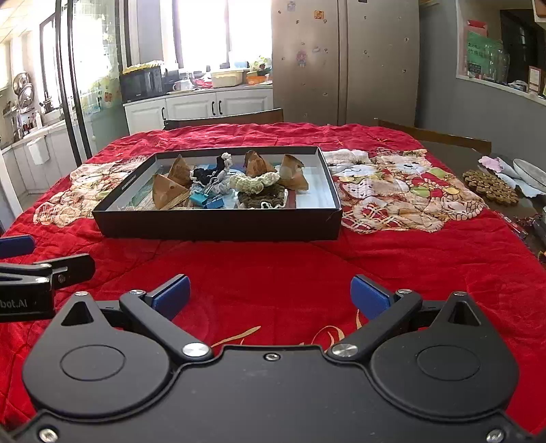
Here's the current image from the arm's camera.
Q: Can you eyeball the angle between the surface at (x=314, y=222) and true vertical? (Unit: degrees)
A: 3°
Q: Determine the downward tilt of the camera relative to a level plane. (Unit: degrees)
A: 36°
